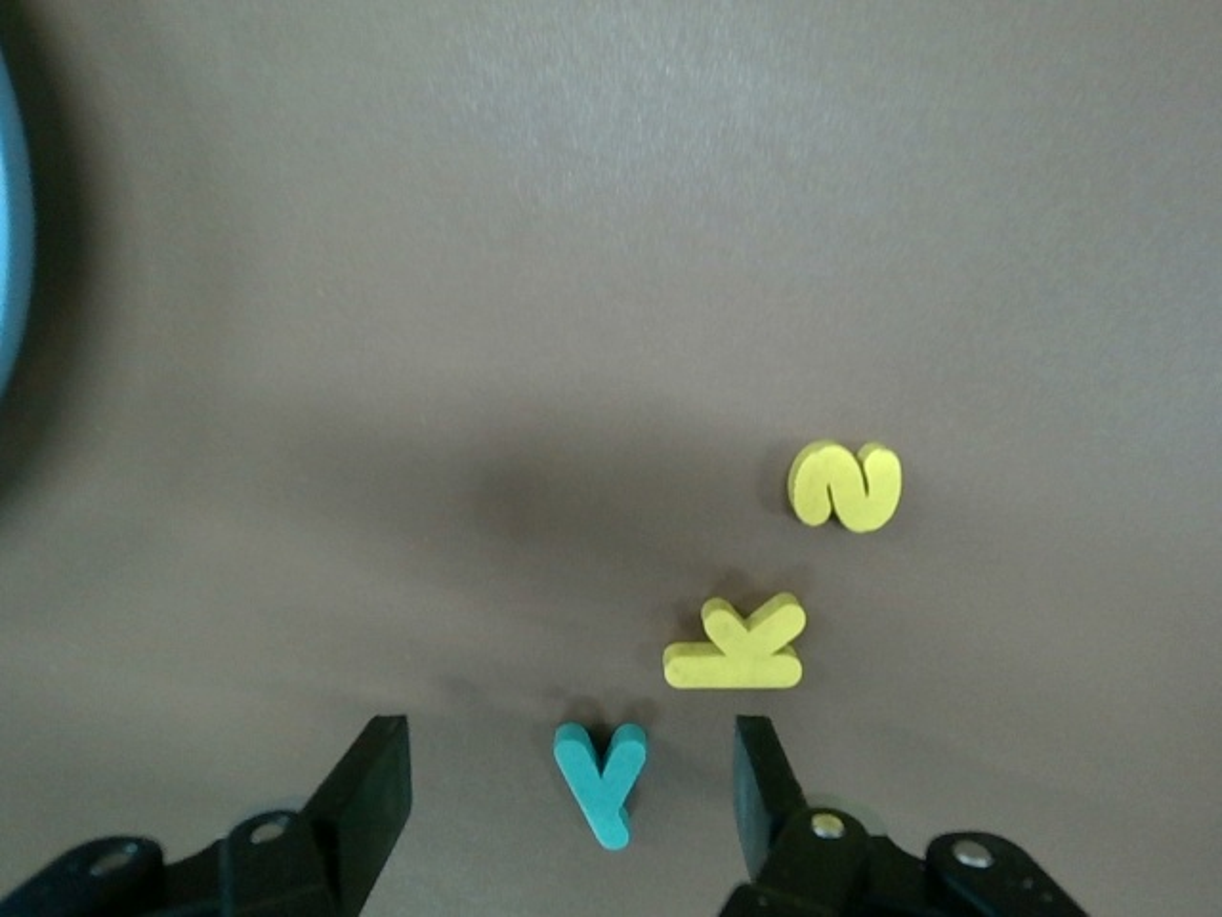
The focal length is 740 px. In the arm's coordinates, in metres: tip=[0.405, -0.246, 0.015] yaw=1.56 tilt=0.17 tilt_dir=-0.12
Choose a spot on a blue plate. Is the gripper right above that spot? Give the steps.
Blue plate: at (14, 285)
Going straight down, the gripper lands at: (577, 688)
Gap right in the image ~ -0.104 m
Gap up in the image ~ 0.103 m
Image right, in the arm's axes = (cos(yaw), sin(yaw)) = (cos(1.56), sin(1.56)) = (0.011, 1.000)
Image up, in the arm's axes = (-sin(yaw), cos(yaw)) = (-1.000, 0.011)
Move = gap right * image right + gap up * image up = -0.104 * (0.011, 1.000) + 0.103 * (-1.000, 0.011) = (-0.104, -0.103) m
New position = tip + move = (0.405, -0.246) + (-0.104, -0.103) = (0.301, -0.349) m
Length of the move = sqrt((-0.104)**2 + (-0.103)**2) = 0.146 m
Lined up (within 0.02 m)? 0.146 >= 0.02, so no
